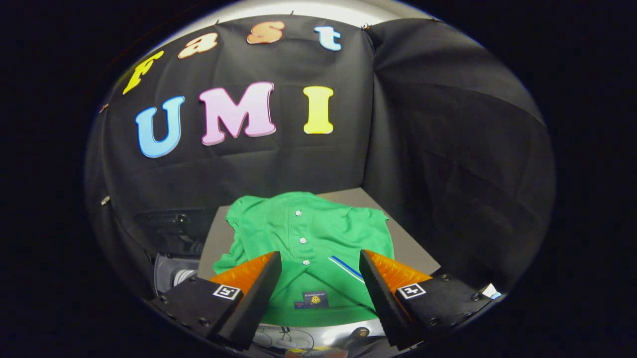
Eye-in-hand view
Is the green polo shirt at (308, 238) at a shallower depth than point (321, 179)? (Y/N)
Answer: Y.
